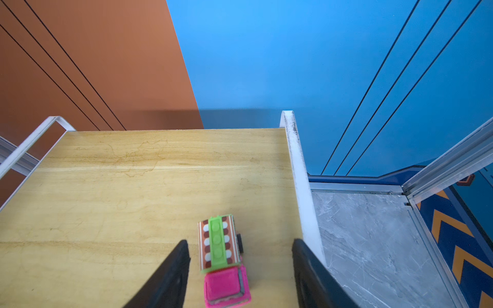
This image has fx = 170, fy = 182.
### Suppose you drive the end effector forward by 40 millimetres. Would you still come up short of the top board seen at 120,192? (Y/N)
Y.

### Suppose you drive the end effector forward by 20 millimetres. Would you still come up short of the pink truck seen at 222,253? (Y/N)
N.

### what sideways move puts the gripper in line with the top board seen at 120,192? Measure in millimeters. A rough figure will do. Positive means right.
-123

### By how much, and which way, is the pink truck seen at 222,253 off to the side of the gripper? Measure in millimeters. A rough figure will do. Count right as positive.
-12

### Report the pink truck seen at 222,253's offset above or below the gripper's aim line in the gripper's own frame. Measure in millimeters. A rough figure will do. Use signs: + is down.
16

